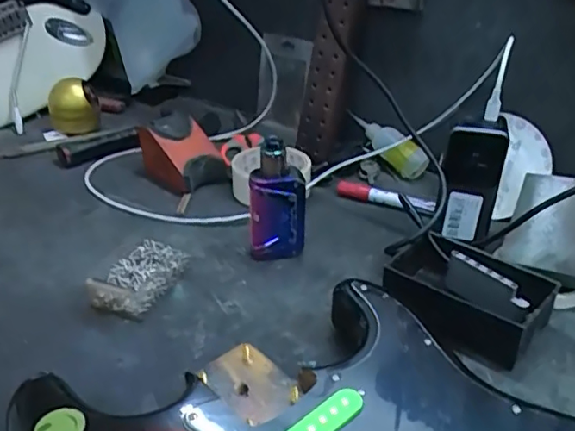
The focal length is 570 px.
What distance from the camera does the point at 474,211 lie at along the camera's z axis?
556mm

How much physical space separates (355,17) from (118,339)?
457 mm

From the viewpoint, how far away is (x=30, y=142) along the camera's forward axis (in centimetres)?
79.5

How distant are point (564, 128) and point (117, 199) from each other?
1.637 feet

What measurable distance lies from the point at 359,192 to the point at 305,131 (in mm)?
134

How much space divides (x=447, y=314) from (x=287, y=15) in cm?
54.1

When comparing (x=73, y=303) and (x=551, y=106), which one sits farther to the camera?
(x=551, y=106)

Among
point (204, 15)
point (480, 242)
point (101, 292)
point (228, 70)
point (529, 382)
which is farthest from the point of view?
point (228, 70)

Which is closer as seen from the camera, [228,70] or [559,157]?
[559,157]

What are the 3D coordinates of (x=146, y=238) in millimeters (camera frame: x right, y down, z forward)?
(-135, 22, 551)

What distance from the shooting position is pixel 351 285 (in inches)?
17.98

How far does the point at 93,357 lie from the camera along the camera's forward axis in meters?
0.449

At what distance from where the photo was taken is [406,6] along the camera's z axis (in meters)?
0.672

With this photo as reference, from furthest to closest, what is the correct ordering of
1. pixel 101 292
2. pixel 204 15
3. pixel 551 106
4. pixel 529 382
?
pixel 204 15
pixel 551 106
pixel 101 292
pixel 529 382

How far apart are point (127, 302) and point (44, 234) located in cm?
16.7

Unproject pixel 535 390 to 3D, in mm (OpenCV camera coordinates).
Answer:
(185, 131, 427)

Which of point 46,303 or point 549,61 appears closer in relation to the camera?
point 46,303

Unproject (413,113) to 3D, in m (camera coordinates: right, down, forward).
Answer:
(0.153, -0.124, 0.698)

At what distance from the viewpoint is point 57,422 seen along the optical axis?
33.9 centimetres

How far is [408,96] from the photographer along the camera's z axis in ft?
2.291

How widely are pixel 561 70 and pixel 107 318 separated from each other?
513mm

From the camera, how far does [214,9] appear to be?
803 millimetres

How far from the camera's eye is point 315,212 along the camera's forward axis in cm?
65.0
